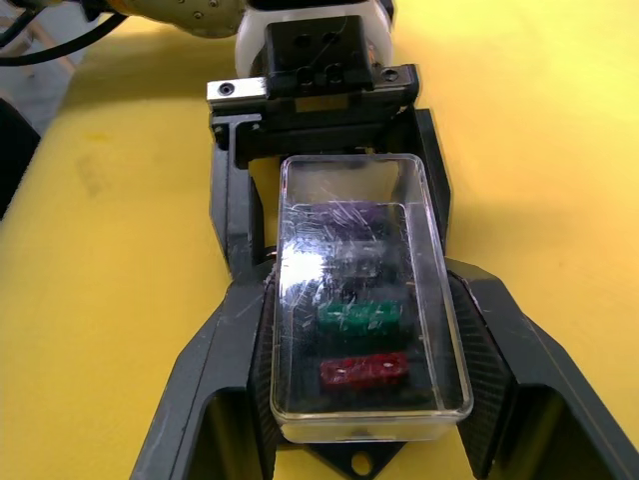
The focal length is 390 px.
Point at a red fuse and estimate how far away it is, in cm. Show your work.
Location: (382, 369)
Endpoints: (320, 376), (408, 367)
Size in the image = sqrt((408 - 320)^2 + (376 - 367)^2) = 88 px
Actual size ≈ 1.7 cm
Distance = focal length * actual size / size in the image = 390 * 1.7 / 88 = 7.5 cm
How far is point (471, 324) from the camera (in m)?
0.074
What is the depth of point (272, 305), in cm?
8.3
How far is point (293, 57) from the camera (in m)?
0.123
